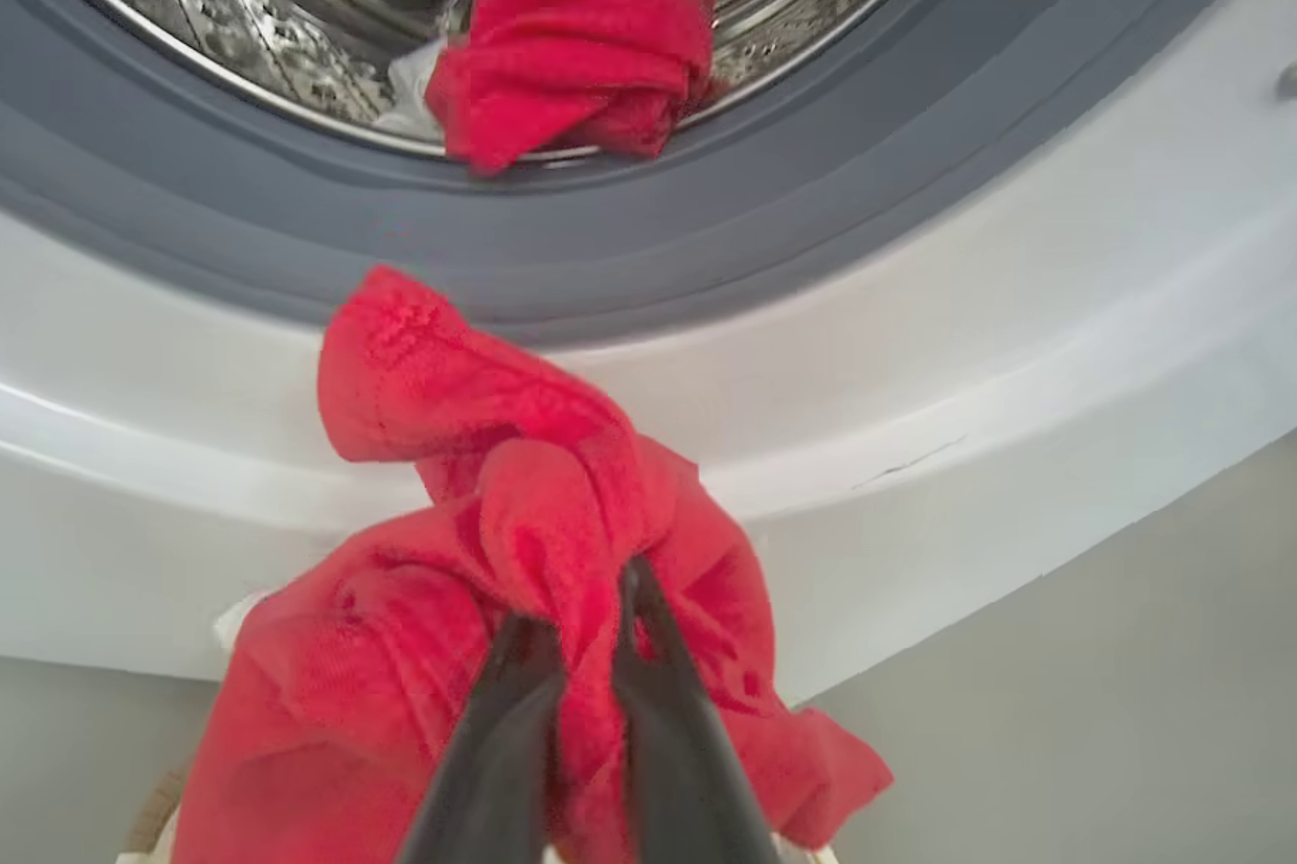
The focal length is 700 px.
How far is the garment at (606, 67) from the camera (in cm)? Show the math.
Real size ≈ 7.9 cm
Endpoints: (436, 67), (709, 67)
Size in the image = 709 − 436 = 273 px
Depth = focal length × real size ÷ size in the image = 700 × 7.9 ÷ 273 = 20.3 cm
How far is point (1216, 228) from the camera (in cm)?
16.8
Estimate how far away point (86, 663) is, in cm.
38.7
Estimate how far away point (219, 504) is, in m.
0.254
